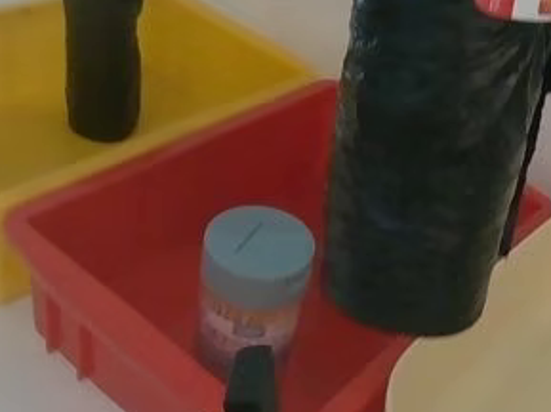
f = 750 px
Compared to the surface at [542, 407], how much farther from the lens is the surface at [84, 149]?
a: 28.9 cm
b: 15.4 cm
b
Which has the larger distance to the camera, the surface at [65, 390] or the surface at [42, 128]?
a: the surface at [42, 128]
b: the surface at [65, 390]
a
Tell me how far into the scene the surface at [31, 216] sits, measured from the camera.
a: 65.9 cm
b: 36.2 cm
b
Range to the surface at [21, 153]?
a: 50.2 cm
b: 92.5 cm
a
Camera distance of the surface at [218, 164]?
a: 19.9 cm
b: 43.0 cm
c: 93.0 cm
b
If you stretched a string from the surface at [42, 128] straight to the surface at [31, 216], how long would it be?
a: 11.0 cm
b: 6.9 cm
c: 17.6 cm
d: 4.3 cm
c
